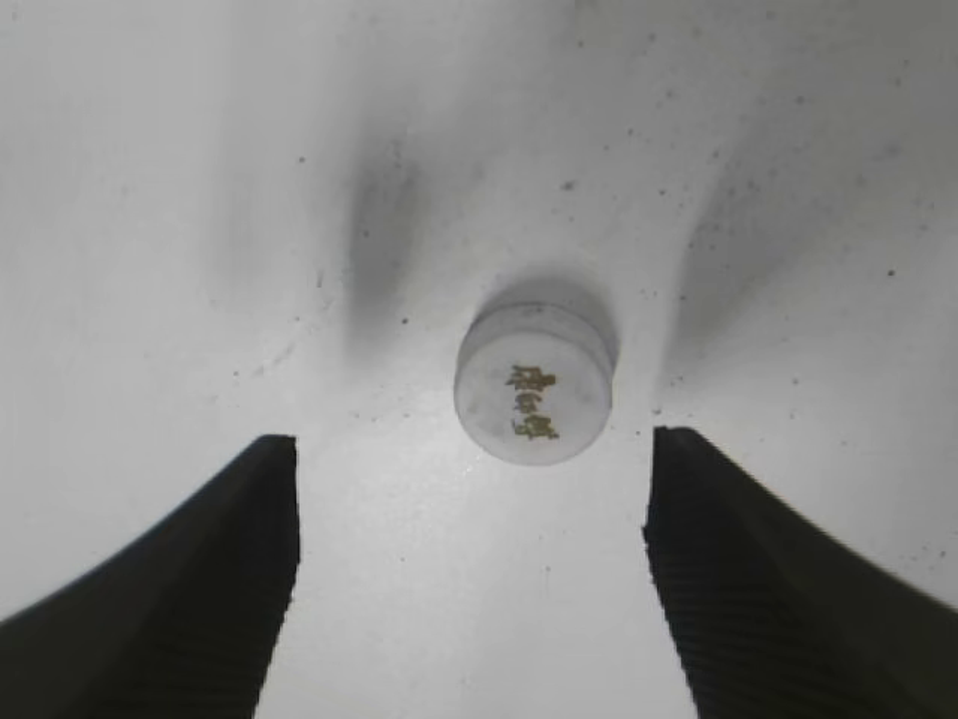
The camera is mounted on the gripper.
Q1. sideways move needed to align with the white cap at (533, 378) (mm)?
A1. 11 mm right

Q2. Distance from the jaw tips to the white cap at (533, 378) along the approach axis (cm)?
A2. 1.4 cm

